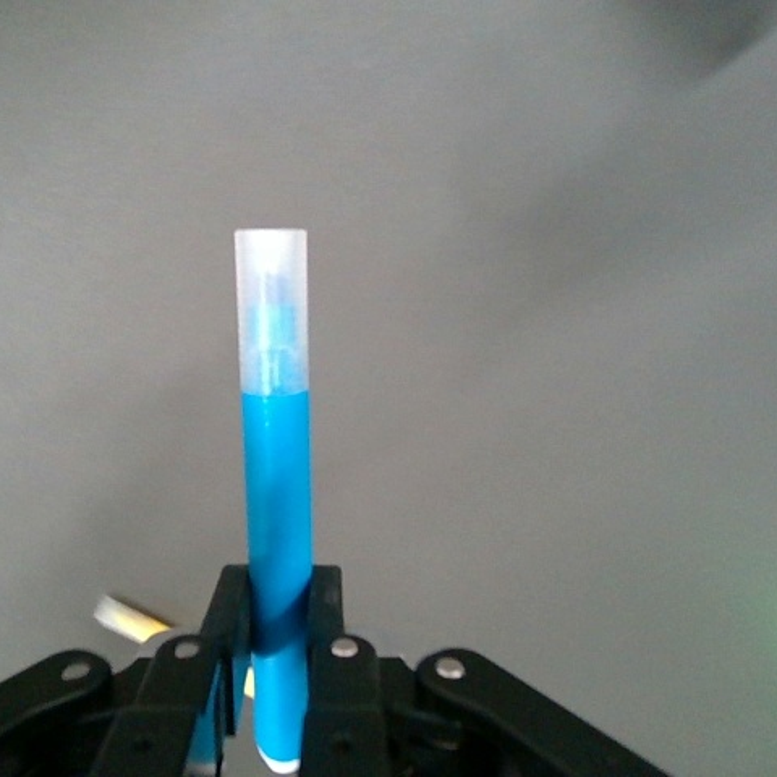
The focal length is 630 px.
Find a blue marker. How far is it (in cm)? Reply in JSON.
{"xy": [269, 254], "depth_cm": 13.2}
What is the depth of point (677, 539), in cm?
43.9
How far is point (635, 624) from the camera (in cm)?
46.2
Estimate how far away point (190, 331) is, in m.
0.35
